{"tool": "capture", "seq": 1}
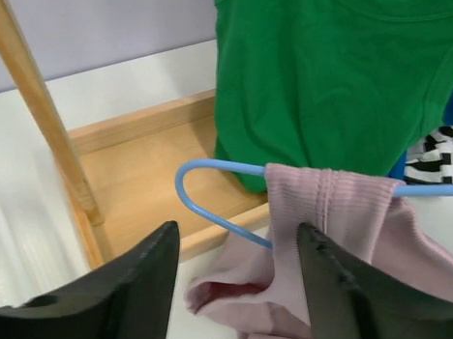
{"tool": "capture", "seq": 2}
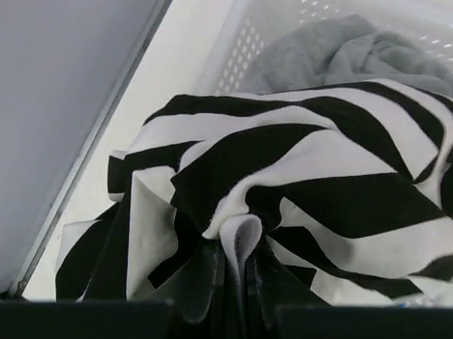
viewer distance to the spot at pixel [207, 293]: 8.0 centimeters
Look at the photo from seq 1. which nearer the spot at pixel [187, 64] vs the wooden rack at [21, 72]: the wooden rack at [21, 72]
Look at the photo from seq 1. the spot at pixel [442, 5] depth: 31.5 centimeters
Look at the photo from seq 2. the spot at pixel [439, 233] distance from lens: 11.3 centimeters
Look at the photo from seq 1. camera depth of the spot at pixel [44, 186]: 56.8 centimeters
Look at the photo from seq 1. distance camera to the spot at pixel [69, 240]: 52.7 centimeters
